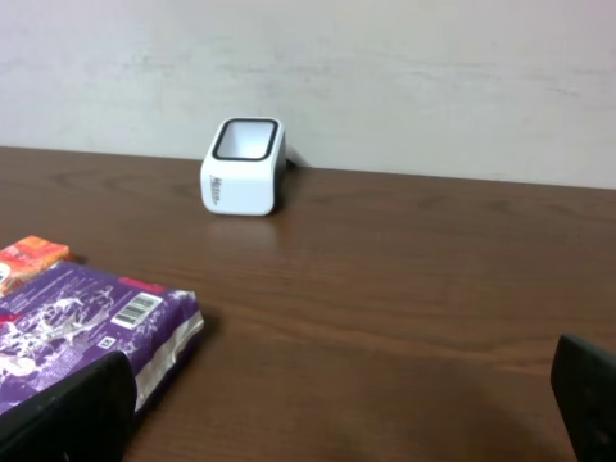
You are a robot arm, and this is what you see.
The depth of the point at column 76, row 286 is 30.1 cm.
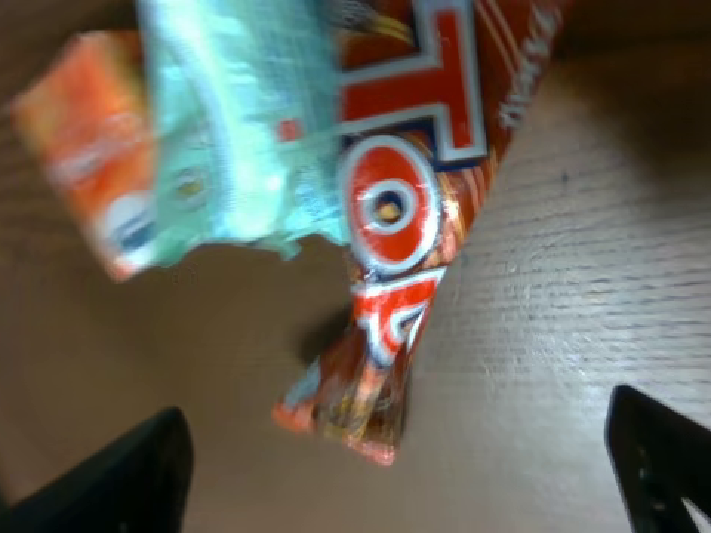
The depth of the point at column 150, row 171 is 15.7 cm.
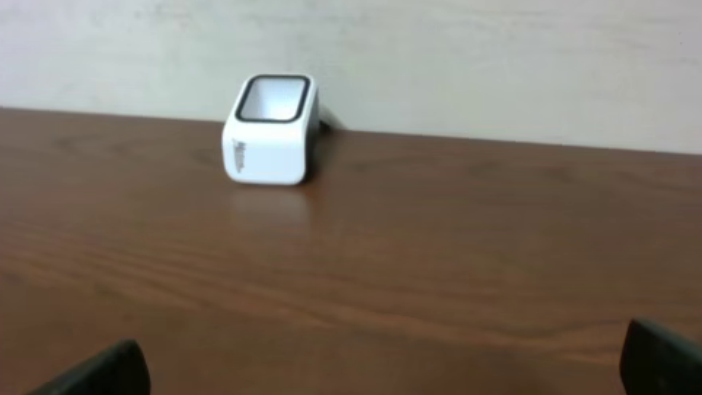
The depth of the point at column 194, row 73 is 63.6 cm.
